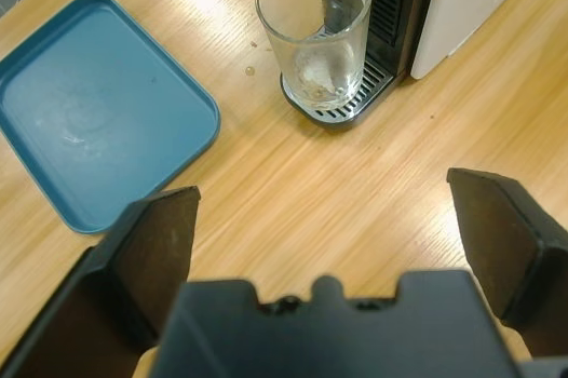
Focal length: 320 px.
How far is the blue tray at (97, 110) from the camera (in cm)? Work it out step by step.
True span ~ 17.1 cm
Edges: (27, 168), (165, 53)
Span in pixels = sqrt((165 - 27)**2 + (168 - 53)**2) = 180 px
Depth = focal length * true span / span in pixels = 320 * 17.1 / 180 = 30.4 cm
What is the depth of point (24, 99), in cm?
32.3
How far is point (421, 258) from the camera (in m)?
0.26
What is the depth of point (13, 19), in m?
0.35
